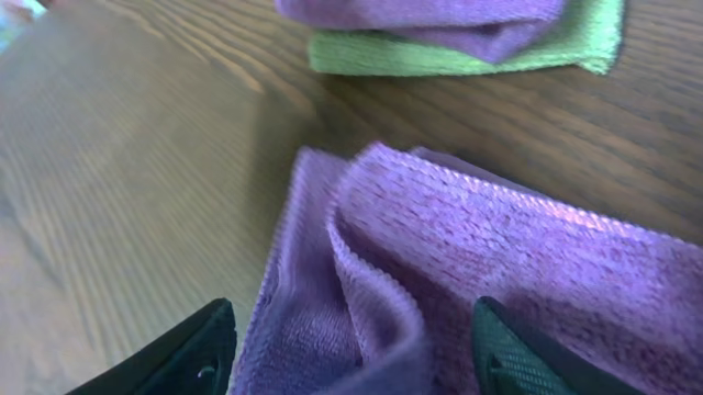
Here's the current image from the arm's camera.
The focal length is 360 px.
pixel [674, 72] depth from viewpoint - 15.4 cm
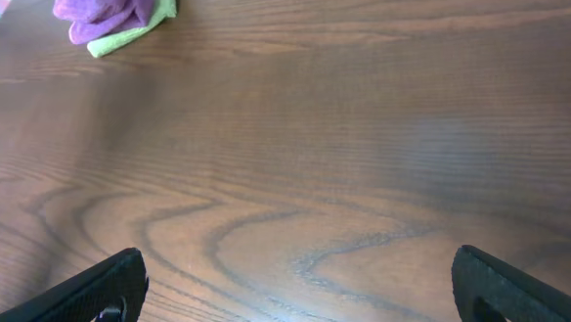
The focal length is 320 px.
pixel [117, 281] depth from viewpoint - 8.3 cm
